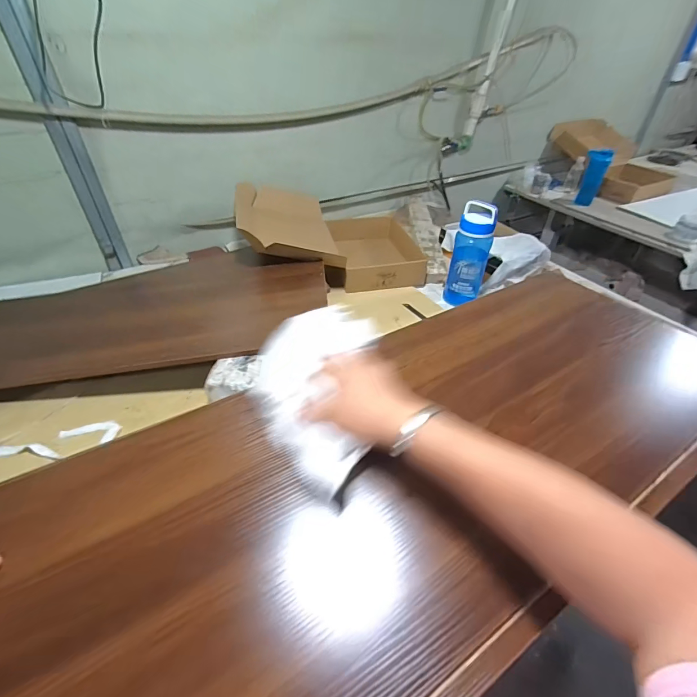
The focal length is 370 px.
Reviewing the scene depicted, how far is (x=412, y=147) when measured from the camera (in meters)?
1.555

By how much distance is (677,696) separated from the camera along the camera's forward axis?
17.3 centimetres

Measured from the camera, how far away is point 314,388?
0.428m

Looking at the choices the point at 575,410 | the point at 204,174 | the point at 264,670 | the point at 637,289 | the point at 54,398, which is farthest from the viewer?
the point at 637,289

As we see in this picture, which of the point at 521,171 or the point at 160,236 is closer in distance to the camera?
the point at 160,236

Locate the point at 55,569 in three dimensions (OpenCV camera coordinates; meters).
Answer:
(-0.244, 0.184, 0.312)

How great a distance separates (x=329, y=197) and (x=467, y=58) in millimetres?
737

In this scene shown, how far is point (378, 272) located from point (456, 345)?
2.104ft

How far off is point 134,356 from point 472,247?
35.68 inches

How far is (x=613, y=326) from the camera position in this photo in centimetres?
58.1

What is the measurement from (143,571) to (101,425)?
1.747ft

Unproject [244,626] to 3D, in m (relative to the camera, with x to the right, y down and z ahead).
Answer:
(-0.077, 0.206, 0.277)

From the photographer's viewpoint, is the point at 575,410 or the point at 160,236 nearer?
the point at 575,410

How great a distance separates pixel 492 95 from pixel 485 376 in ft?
5.190

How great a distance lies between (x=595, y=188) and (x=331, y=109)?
1.223 m

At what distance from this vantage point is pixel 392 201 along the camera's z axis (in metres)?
1.637

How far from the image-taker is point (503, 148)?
167.7 cm

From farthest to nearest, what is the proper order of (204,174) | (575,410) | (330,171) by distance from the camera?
(330,171) > (204,174) > (575,410)

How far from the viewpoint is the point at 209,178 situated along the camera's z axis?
4.053 feet

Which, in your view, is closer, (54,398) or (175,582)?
(175,582)

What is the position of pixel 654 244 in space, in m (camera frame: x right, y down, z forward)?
(1.230, -0.420, 1.504)

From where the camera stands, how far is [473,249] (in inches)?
40.60

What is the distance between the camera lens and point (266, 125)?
4.195 ft
